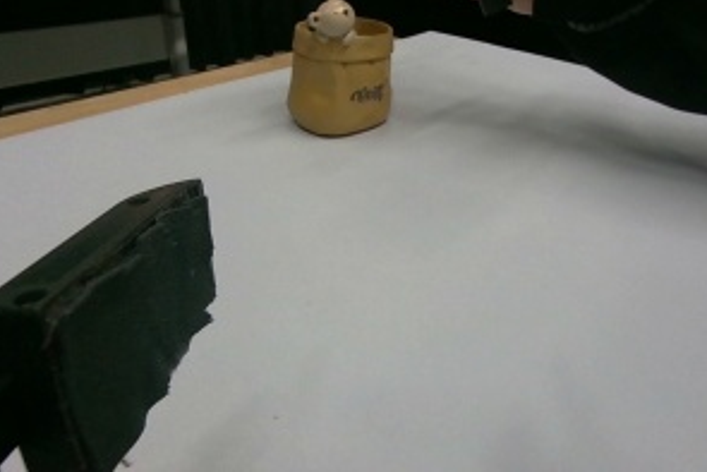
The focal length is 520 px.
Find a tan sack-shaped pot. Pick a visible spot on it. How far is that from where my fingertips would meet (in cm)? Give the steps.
Where the fingertips would meet: pixel (459, 219), depth ≈ 11.4 cm
Tan sack-shaped pot: pixel (341, 94), depth ≈ 39.7 cm
Forward = object depth - fingertip depth = 39.7 - 11.4 = 28.3 cm
Right of the fingertips ≈ -6.6 cm
Down from the fingertips ≈ -7.6 cm
Straight-line distance = √(forward² + right² + down²) = √(28.3² + (-6.6)² + (-7.6)²) = 30.0 cm
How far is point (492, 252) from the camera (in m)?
0.291
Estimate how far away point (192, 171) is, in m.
0.348
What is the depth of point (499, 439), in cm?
18.9
